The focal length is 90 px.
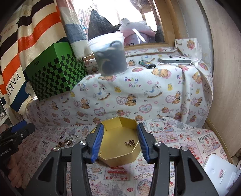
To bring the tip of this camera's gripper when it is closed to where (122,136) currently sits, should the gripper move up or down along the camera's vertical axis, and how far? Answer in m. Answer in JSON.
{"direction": "down", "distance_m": 0.055}

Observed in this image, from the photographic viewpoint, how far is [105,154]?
0.193 m

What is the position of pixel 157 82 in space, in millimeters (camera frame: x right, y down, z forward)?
(87, -45, 200)

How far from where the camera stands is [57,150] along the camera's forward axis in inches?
2.34

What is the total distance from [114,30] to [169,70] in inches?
14.24

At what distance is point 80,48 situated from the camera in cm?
21.2

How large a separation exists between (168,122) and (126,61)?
209mm

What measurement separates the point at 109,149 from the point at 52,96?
0.225 m

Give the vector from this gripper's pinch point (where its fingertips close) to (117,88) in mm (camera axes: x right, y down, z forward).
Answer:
(-9, -68, 94)

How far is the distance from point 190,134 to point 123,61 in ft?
0.879

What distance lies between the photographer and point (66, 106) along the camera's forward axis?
0.269 metres

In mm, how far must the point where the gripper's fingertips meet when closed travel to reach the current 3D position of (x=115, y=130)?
135

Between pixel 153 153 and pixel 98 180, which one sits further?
pixel 98 180

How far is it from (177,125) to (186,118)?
3.9 cm

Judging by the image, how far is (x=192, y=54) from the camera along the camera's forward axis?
0.631 feet

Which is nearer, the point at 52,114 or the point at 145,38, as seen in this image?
the point at 52,114

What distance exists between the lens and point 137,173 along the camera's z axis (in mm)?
138

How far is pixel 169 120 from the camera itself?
0.243m

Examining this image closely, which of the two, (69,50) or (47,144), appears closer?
(69,50)

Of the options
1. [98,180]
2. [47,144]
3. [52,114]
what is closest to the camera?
[98,180]

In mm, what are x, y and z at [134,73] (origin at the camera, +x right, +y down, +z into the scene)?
(33, -66, 206)

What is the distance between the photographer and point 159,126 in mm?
237

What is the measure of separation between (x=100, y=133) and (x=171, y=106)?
219 millimetres

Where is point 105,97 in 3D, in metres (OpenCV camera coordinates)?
(-0.041, -0.011, 0.243)

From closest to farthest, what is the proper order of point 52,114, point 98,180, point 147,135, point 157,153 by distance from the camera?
point 157,153 → point 147,135 → point 98,180 → point 52,114

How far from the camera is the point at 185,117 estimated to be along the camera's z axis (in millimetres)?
223

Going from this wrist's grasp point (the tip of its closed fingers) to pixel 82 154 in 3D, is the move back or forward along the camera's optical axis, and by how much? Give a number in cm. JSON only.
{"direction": "back", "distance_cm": 6.5}
